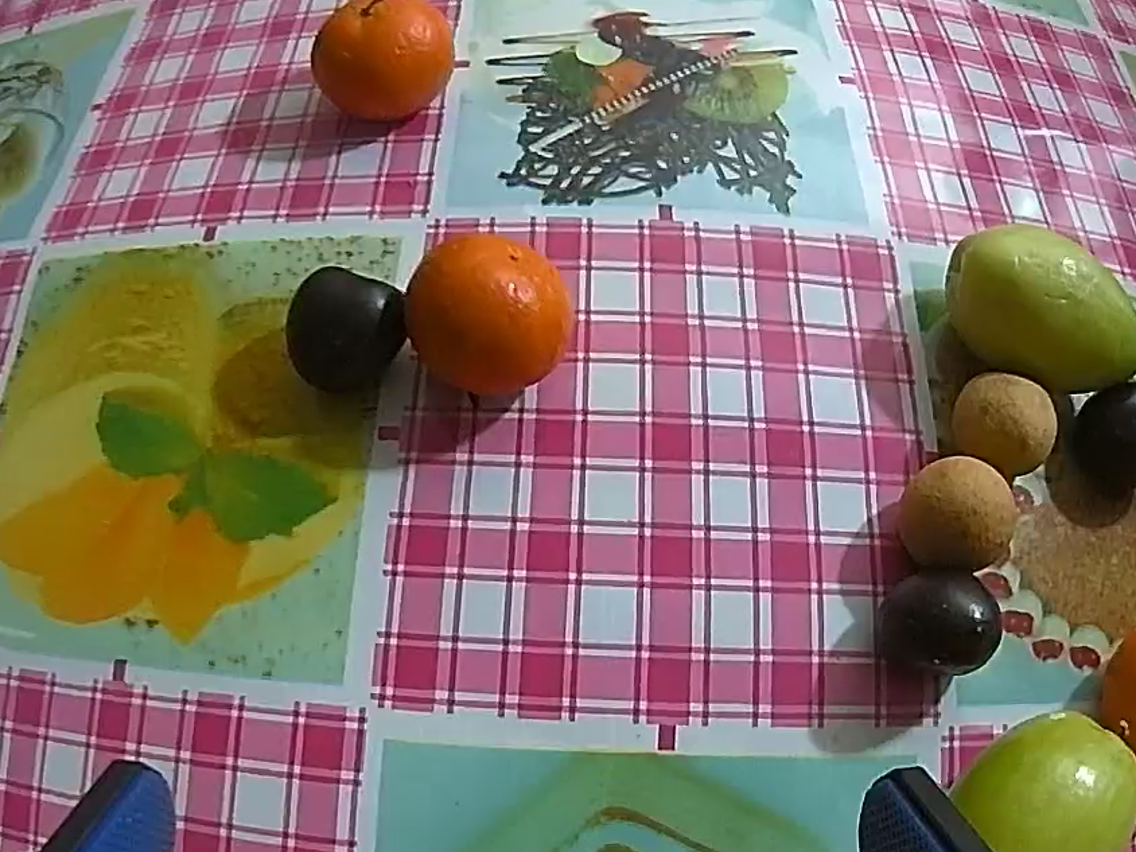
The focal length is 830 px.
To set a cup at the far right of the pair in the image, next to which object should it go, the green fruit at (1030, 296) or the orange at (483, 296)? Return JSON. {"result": "the green fruit"}
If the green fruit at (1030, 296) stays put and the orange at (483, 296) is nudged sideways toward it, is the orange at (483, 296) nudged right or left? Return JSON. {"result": "right"}
